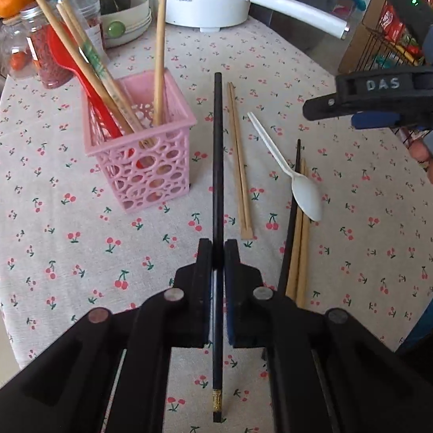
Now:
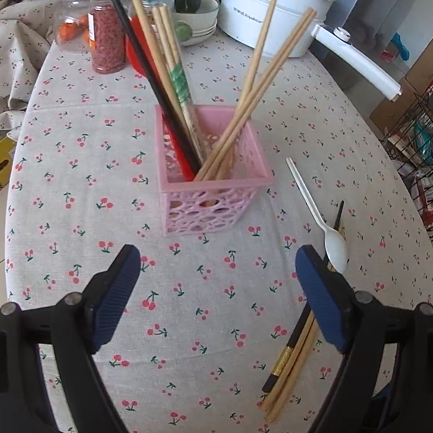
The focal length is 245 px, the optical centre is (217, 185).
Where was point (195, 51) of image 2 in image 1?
[136, 45]
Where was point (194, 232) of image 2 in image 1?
[152, 203]
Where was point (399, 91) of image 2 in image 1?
[346, 28]
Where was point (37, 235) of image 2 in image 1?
[15, 243]
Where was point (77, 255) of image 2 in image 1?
[50, 252]
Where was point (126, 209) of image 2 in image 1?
[87, 198]
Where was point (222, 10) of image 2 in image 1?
[155, 1]
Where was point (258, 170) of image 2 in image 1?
[182, 116]
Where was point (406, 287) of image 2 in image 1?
[405, 217]
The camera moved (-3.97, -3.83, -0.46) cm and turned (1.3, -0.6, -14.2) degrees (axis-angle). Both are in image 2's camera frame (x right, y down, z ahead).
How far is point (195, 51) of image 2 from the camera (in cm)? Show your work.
In image 1: (136, 45)
Lens distortion: too large to triangulate
Depth by eye ~ 39.3 cm
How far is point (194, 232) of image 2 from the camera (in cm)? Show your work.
In image 1: (152, 203)
Lens distortion: small
Corrected for the turn = (152, 203) rotated by (-1.3, 0.6, 14.2) degrees = (152, 192)
Disparity in x = 152 - 194 = -42 px
Pixels from centre = 152 - 217 = -65 px
Depth = (focal length * move right - pixels from centre * move ahead) / disparity = (245 * (-3.97) - (-65) * (-0.46)) / (-42) = (-972.65 - 29.9) / (-42) = -1002.55 / (-42) = 23.9 cm
